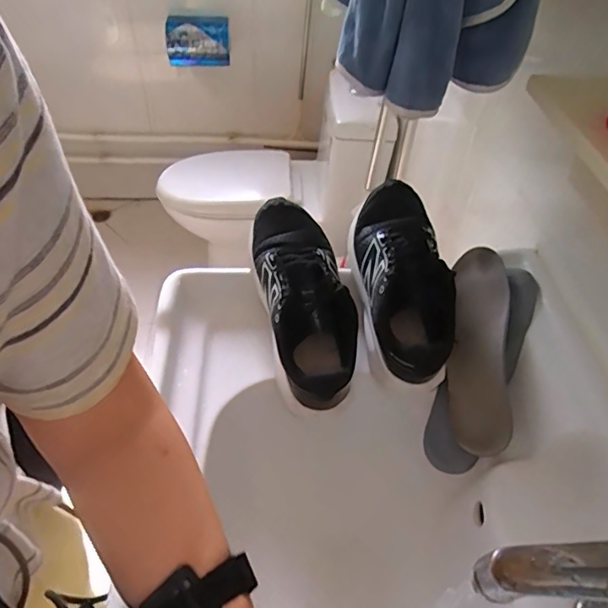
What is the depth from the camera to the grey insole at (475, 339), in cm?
58.7
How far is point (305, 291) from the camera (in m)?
0.535
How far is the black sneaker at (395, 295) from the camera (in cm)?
59.7
